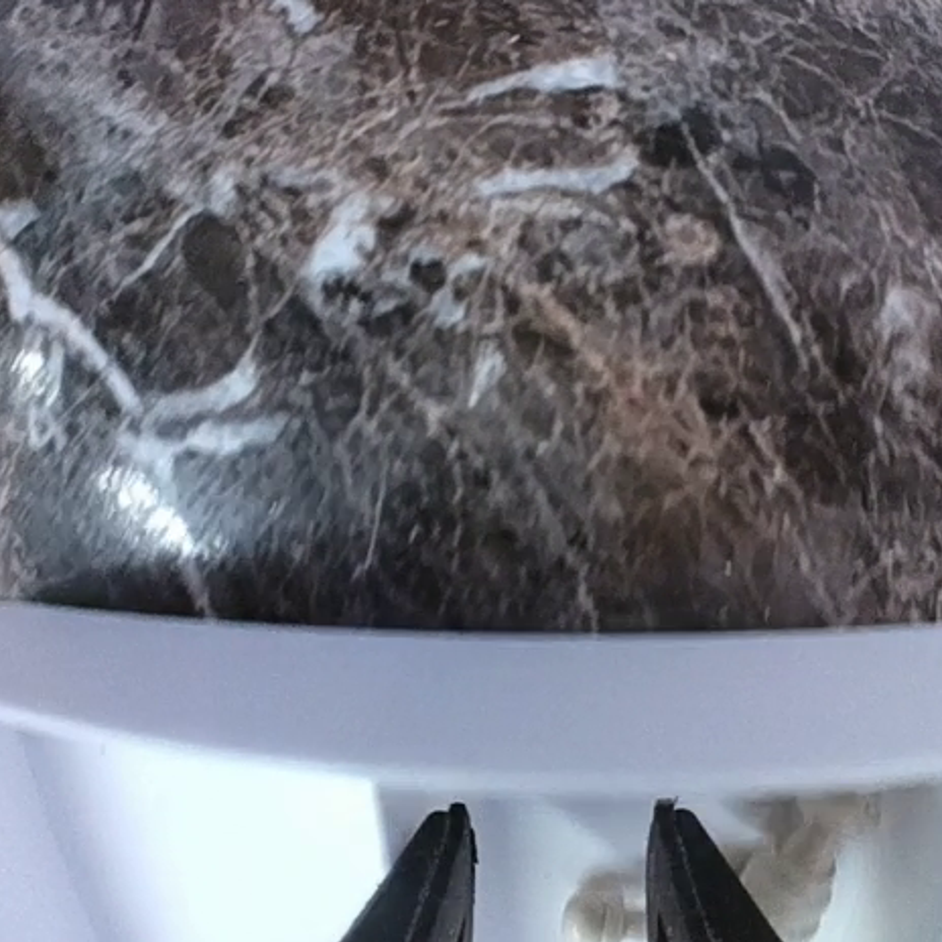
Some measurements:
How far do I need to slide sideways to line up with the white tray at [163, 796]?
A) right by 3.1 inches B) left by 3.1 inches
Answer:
B) left by 3.1 inches
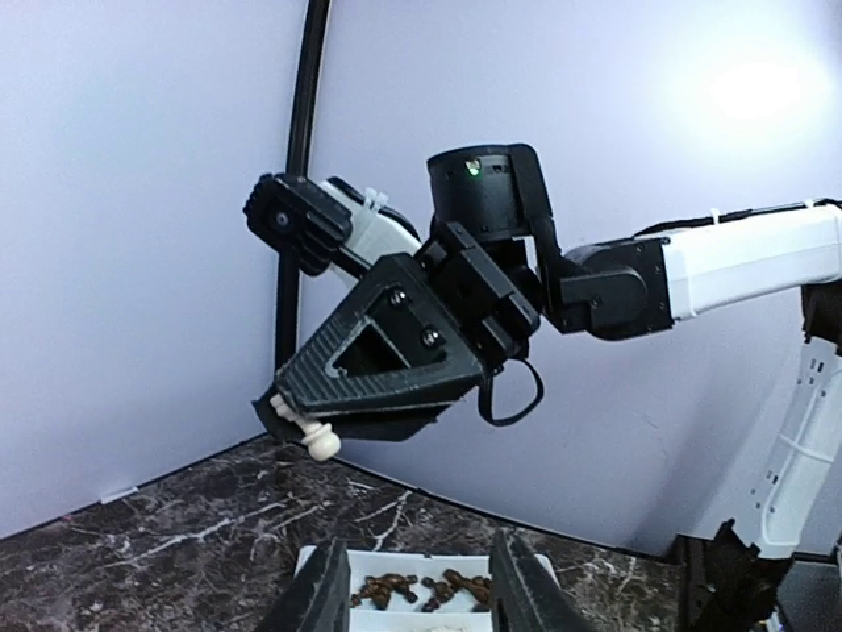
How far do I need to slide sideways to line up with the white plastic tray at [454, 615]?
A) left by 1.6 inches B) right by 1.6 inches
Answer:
B) right by 1.6 inches
